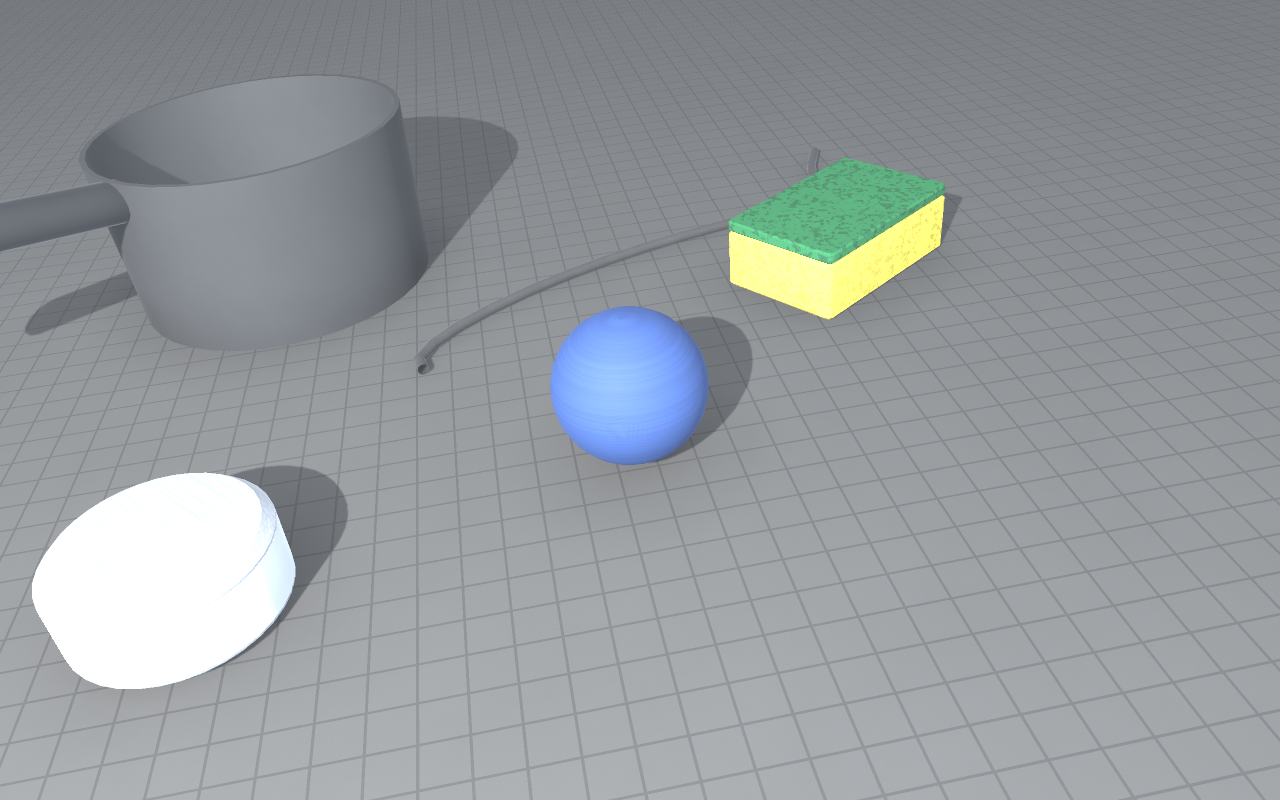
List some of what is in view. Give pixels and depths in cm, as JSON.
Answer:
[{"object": "pot", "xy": [254, 229], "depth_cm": 51.3}]

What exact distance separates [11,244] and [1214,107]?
0.744 meters

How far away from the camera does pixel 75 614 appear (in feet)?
1.136

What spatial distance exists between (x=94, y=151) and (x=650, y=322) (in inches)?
13.84

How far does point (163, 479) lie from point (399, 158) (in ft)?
0.777

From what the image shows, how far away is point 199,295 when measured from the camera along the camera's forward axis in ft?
1.752

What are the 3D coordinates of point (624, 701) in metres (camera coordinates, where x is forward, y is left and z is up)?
(0.341, 0.005, -0.100)

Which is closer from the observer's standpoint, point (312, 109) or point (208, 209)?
point (208, 209)

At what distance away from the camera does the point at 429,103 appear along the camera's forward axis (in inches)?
34.15

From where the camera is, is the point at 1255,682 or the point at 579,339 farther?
the point at 579,339

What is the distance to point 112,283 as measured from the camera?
2.077ft

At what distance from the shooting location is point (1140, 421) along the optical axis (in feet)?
1.444

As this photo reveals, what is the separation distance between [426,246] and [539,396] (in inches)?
7.06

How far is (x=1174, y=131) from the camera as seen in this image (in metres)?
0.691

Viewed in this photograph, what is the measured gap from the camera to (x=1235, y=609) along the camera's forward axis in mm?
352

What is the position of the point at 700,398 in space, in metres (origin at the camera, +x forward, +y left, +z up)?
(0.419, -0.025, 0.001)

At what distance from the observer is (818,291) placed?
522mm

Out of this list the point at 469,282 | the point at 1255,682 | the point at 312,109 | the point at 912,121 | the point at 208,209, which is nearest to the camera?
the point at 1255,682
